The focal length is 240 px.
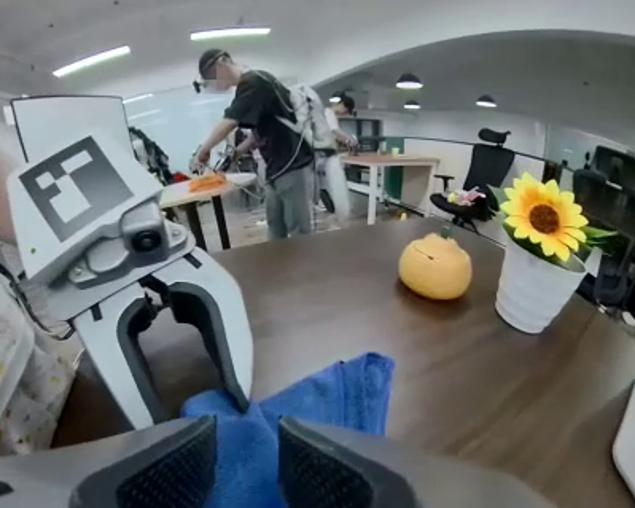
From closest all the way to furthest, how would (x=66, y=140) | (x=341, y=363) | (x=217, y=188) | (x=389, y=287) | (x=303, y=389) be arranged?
(x=66, y=140) → (x=303, y=389) → (x=341, y=363) → (x=389, y=287) → (x=217, y=188)

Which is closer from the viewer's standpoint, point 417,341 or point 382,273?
point 417,341

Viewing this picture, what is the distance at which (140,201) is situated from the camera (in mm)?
116

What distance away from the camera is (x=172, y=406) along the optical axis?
0.511 feet

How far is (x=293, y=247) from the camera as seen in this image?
475mm

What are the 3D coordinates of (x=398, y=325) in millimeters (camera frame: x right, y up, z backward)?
(98, -80, -279)

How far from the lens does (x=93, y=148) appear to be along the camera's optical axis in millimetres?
102

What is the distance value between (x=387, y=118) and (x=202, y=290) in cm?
586.5

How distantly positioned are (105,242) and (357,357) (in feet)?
0.73

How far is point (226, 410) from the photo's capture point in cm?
11.6

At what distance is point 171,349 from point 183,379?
5.0 centimetres

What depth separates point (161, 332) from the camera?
24.1cm

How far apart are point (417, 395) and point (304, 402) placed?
0.10m

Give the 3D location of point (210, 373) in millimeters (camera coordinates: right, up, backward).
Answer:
(-100, -115, -197)

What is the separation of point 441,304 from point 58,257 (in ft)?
1.28

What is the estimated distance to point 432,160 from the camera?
2.74 metres

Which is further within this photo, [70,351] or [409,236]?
[409,236]

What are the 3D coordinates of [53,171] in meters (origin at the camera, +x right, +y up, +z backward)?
(-0.141, 0.057, -0.084)

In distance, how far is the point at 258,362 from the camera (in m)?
0.22

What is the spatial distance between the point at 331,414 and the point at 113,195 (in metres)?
0.21

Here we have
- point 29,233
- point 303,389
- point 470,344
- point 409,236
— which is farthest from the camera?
point 409,236

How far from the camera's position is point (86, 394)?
14.1cm

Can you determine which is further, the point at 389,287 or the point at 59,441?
the point at 389,287
